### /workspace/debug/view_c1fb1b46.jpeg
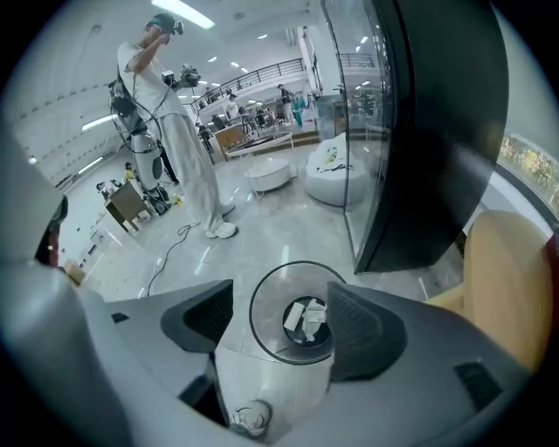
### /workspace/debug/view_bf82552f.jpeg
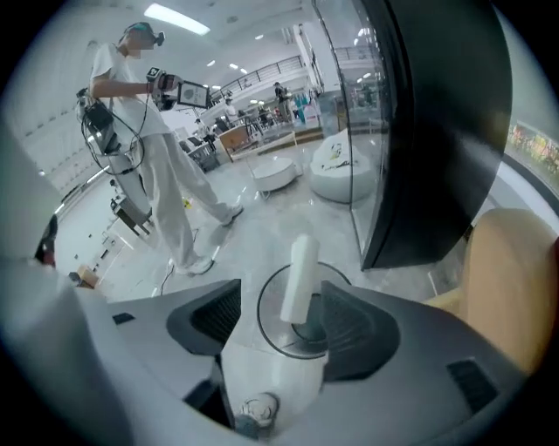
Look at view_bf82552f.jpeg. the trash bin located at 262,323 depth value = 18.8 inches
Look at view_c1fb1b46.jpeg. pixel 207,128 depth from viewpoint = 129.3 inches
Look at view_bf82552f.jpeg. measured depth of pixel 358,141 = 13.9 inches
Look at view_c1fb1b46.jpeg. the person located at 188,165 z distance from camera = 25.1 inches
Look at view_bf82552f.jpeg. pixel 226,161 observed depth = 131.8 inches
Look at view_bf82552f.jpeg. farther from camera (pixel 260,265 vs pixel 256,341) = pixel 260,265
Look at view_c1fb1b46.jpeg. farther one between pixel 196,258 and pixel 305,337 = pixel 196,258
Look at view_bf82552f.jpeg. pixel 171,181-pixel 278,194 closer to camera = pixel 171,181
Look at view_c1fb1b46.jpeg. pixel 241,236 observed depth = 33.8 inches
